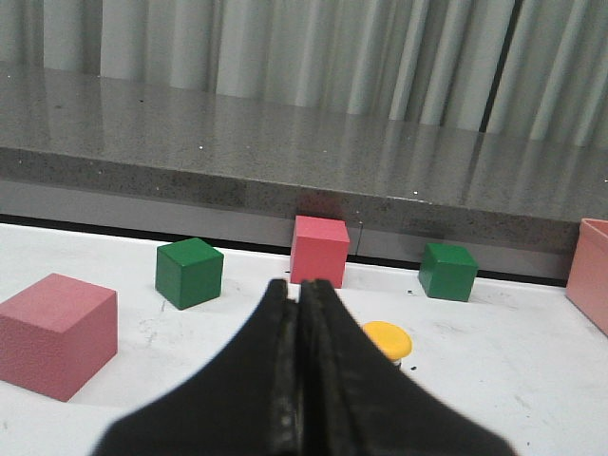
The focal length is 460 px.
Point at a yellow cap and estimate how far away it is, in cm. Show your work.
Position in the image: (386, 338)
Edges: (373, 321), (408, 355)
Span in pixels = √((408 - 373)² + (355 - 321)²) = 49 px
Actual span ≈ 3.5 cm
Depth = focal length × actual span / span in pixels = 460 × 3.5 / 49 = 32.9 cm
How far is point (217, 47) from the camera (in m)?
1.154
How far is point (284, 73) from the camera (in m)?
1.147
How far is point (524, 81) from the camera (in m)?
1.143
